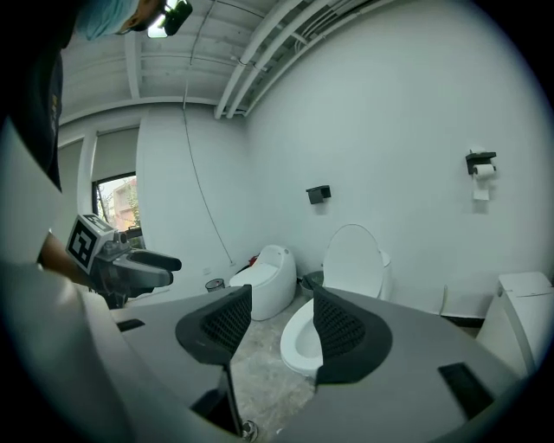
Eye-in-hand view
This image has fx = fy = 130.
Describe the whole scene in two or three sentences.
The room has plain white walls, a grey floor, and a ceiling with exposed beams and pipes. White toilets stand near the walls, with a dark holder and a toilet paper roll mounted above, and a window lets in light on the left. Two dark gripper fingers reach in from the bottom, while another gripper with a black-and-white square marker is held at the left.
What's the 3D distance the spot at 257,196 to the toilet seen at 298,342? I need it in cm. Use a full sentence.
The distance of the spot at 257,196 from the toilet seen at 298,342 is about 179.0 centimeters.
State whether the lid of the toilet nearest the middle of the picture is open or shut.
Open, lid raised
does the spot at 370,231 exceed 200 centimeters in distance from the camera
no
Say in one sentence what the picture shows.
A fisheye view past a gripper's dark ridged fingers shows a white-walled room with toilets, wall-mounted paper holders and a second gripper on the left.
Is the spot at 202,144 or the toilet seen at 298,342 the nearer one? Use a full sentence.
Of the spot at 202,144 and the toilet seen at 298,342, the one in front from the camera's view is the toilet seen at 298,342.
